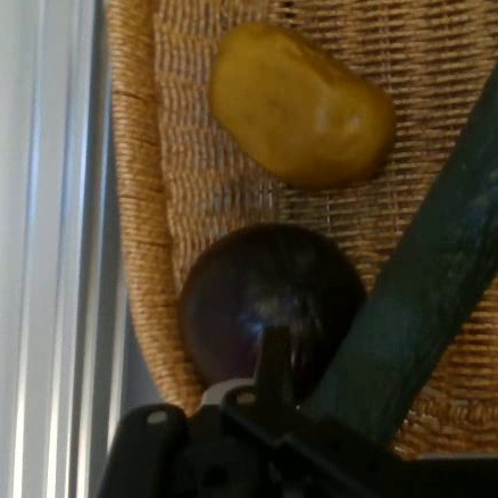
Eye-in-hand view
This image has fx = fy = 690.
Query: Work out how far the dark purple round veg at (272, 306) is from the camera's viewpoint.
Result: 10.7 in.
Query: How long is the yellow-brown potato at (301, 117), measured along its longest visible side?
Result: My estimate is 3.5 in.
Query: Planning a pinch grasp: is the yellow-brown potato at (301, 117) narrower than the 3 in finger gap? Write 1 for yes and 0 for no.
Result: 1
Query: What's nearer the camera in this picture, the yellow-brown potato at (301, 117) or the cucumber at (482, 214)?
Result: Pretty sure it's the cucumber.
